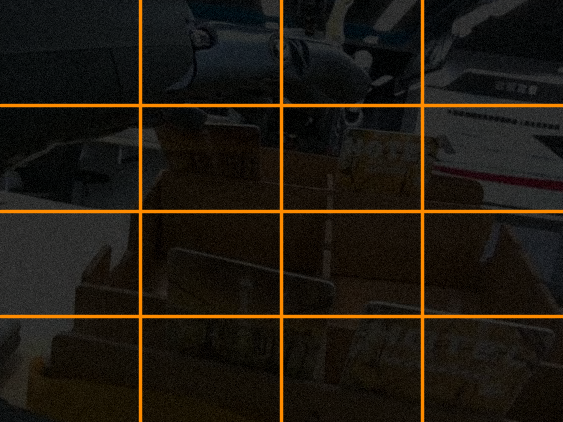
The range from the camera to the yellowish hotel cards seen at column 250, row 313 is 13.4 cm.
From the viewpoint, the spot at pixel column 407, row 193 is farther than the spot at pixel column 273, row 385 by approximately 10.1 cm.
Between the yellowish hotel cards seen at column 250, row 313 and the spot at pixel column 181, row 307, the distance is 2.3 cm.
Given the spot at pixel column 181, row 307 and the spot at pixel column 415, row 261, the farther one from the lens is the spot at pixel column 415, row 261.
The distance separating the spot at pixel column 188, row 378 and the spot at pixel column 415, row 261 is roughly 15.0 cm.
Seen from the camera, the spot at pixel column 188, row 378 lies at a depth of 14.0 cm.
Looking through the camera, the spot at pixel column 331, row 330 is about 15.7 cm away.
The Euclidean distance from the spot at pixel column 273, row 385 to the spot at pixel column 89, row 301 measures 7.5 cm.
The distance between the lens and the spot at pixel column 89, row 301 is 15.6 cm.
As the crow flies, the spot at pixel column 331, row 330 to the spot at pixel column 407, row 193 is 11.0 cm.
